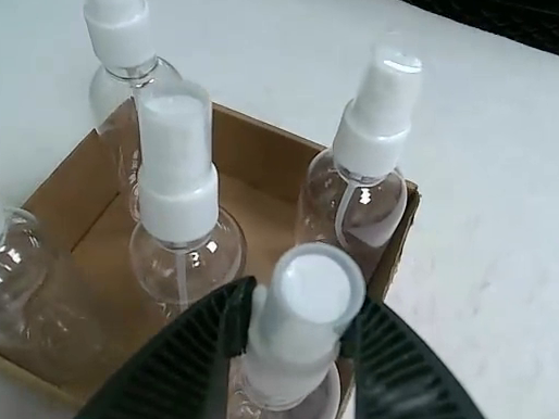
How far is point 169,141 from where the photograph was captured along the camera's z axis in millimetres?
133

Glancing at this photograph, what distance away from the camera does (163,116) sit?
0.426ft

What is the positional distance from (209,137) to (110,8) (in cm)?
6.8

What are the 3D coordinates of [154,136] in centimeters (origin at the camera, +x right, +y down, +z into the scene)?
(-3.3, -1.9, 13.4)

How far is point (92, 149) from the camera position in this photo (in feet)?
0.858

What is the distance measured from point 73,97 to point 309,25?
0.576 feet

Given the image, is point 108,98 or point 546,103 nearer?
point 108,98

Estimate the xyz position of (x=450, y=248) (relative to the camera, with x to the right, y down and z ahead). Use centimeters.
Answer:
(10.0, 2.3, 28.2)

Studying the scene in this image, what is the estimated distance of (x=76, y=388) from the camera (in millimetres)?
230

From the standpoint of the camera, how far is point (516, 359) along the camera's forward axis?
0.248m

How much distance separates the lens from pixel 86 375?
23.2cm

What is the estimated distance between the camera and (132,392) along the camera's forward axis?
0.090 meters

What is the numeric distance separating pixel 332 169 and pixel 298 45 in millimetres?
203

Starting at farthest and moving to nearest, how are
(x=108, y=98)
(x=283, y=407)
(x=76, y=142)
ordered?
(x=76, y=142)
(x=108, y=98)
(x=283, y=407)

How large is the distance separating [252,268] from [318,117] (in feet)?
0.388

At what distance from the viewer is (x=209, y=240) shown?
6.60 inches

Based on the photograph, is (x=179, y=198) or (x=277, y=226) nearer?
(x=179, y=198)

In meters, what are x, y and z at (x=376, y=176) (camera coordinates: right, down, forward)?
(0.035, -0.012, 0.177)

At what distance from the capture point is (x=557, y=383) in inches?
9.57

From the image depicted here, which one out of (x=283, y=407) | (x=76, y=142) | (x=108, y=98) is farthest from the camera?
(x=76, y=142)

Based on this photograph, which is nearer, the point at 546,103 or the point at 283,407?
the point at 283,407
